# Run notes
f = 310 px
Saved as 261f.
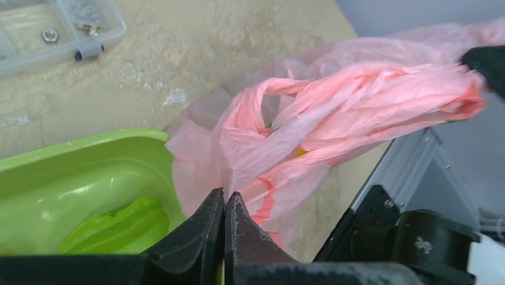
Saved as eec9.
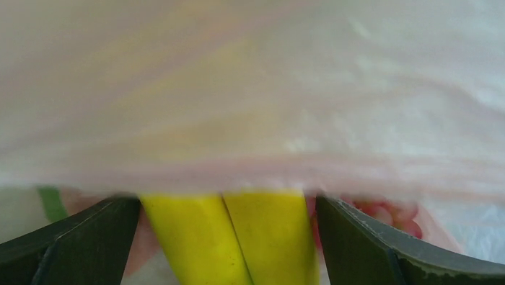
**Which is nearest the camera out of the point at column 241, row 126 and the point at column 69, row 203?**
The point at column 69, row 203

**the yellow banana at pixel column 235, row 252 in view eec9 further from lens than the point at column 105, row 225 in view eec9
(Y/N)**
Y

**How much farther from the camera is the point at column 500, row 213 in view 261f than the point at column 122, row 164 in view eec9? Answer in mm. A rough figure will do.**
487 mm

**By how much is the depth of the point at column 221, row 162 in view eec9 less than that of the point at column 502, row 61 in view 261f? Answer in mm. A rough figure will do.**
51 mm

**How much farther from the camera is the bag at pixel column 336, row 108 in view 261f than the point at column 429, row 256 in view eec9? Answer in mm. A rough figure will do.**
90 mm

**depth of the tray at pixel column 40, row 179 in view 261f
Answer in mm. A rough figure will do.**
258 mm

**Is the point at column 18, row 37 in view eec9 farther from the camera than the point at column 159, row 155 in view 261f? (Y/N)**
N

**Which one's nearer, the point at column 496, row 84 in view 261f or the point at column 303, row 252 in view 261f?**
The point at column 496, row 84 in view 261f

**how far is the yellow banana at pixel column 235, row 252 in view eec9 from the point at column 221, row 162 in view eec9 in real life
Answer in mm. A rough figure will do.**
47 mm

